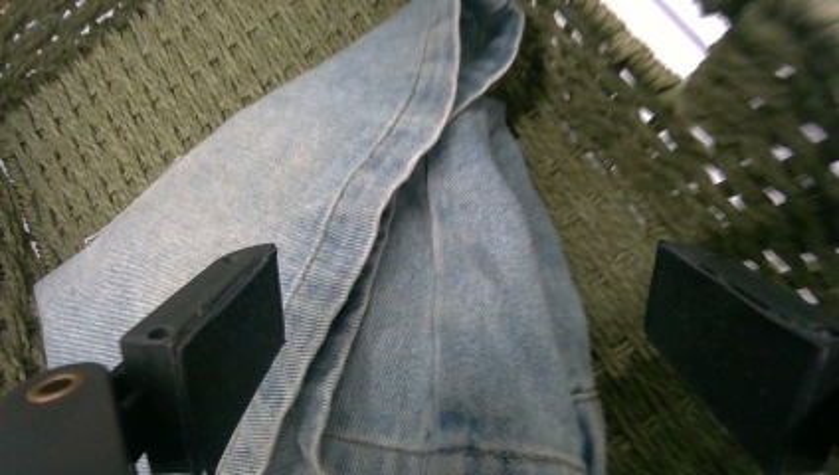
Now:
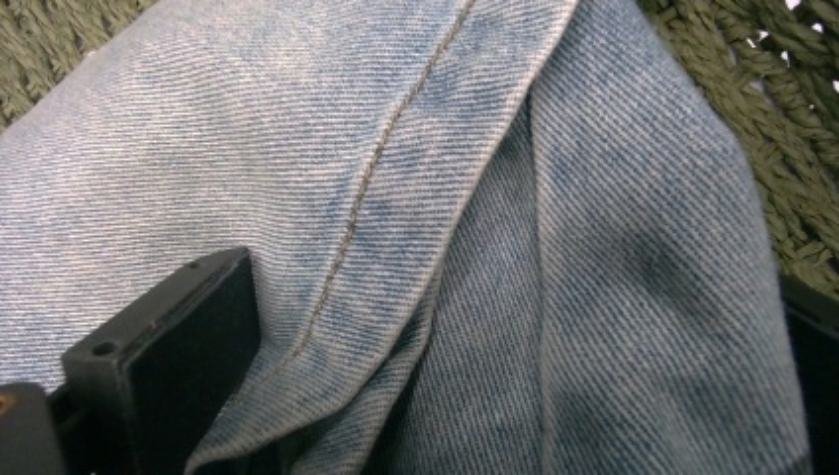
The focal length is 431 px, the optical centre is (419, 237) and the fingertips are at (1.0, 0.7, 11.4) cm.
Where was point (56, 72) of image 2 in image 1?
[143, 163]
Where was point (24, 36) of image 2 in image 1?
[122, 141]
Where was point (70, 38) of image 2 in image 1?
[153, 142]
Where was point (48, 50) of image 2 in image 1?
[137, 149]
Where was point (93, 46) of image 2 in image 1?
[172, 150]
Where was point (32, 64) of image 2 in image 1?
[127, 159]
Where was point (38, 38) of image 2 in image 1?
[131, 142]
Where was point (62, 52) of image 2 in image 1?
[147, 150]
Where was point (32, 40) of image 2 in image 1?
[127, 143]
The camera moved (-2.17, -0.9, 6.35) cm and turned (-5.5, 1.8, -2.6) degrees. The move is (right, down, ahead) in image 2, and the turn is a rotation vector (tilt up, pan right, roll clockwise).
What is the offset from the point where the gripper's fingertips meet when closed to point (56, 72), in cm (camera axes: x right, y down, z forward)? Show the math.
In image 1: (143, 163)
Lens distortion: small
With the camera's turn undone = (143, 163) rotated by (5.5, -1.8, 2.6) degrees = (122, 104)
Shift in x = 122 - 56 = 66 px
Pixels from centre = 122 - 419 = -297 px
Depth = (focal length · move right - pixels from centre · move ahead) / shift = (431 · (-2.17) - (-297) · 6.35) / 66 = (-935.27 - (-1885.95)) / 66 = 950.68 / 66 = 14.4 cm
Right of the camera ≈ -12.3 cm
Down from the camera ≈ -5.6 cm
From the fingertips = (right, down, depth) - fingertips = (-12.3, -5.6, 14.4) - (1.0, 0.7, 11.4) = (-13.3, -6.3, 3.0) cm
Is that point where the fingertips would close? no
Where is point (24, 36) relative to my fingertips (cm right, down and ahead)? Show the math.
In image 1: (122, 141)
Lens distortion: small
With the camera's turn undone = (122, 141) rotated by (5.5, -1.8, 2.6) degrees = (99, 79)
Shift in x = 99 - 24 = 75 px
Pixels from centre = 99 - 419 = -320 px
Depth = (focal length · move right - pixels from centre · move ahead) / shift = (431 · (-2.17) - (-320) · 6.35) / 75 = (-935.27 - (-2032)) / 75 = 1096.73 / 75 = 14.6 cm
Right of the camera = (x - centre x) · depth / focal length = (24 - 419) · 14.6 / 431 = -13.4 cm
Down from the camera = (y - centre y) · depth / focal length = (36 - 237) · 14.6 / 431 = -6.8 cm
From the fingertips = (right, down, depth) - fingertips = (-13.4, -6.8, 14.6) - (1.0, 0.7, 11.4) = (-14.4, -7.5, 3.2) cm
Is that point where the fingertips would close? no
